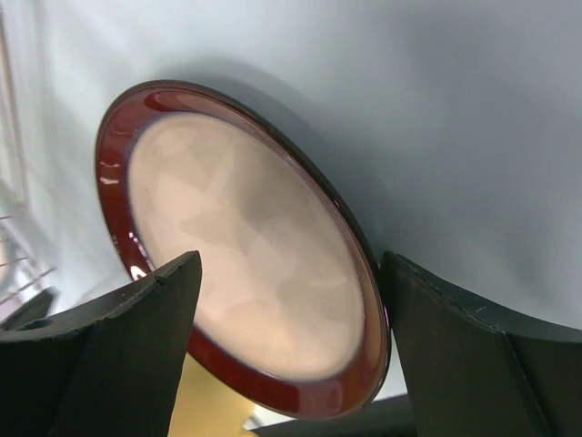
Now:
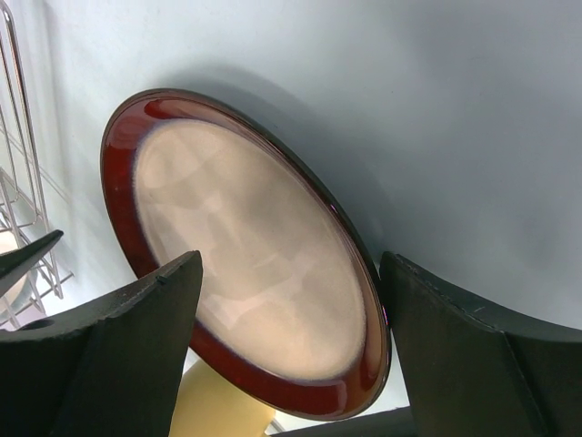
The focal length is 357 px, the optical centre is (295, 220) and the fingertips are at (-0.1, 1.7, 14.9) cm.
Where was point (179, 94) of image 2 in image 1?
[183, 86]
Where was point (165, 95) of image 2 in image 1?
[168, 86]
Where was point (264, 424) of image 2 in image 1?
[242, 419]
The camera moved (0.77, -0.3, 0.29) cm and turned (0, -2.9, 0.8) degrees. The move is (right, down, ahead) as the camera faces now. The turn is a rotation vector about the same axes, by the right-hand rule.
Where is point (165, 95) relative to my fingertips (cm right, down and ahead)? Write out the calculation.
Match in image 1: (168, 86)
Lens distortion: small
Corrected for the turn = (168, 86) rotated by (0, 2.9, -0.8) degrees = (186, 90)
Shift in x = 186 - 165 = 21 px
Pixels from centre = 186 - 295 = -109 px
Depth = (focal length · move right - pixels from centre · move ahead) / shift = (357 · 0.77 - (-109) · 0.29) / 21 = (274.89 - (-31.61)) / 21 = 306.5 / 21 = 14.6 cm
Right of the camera = (x - centre x) · depth / focal length = (165 - 295) · 14.6 / 357 = -5.3 cm
Down from the camera = (y - centre y) · depth / focal length = (95 - 220) · 14.6 / 357 = -5.1 cm
From the fingertips = (right, down, depth) - fingertips = (-5.3, -5.1, 14.6) - (-0.1, 1.7, 14.9) = (-5.2, -6.8, -0.3) cm
Is that point where the fingertips would close? no
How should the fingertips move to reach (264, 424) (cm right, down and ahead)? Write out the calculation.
Match in image 1: (242, 419)
Lens distortion: small
Corrected for the turn = (242, 419) rotated by (0, 2.9, -0.8) degrees = (263, 418)
Shift in y = 418 - 424 = -6 px, too small to triangulate
Depth ≈ 28.2 cm
Right of the camera ≈ -2.5 cm
Down from the camera ≈ 16.3 cm
From the fingertips = (right, down, depth) - fingertips = (-2.5, 16.3, 28.2) - (-0.1, 1.7, 14.9) = (-2.4, 14.6, 13.3) cm
Is that point where the fingertips would close? no
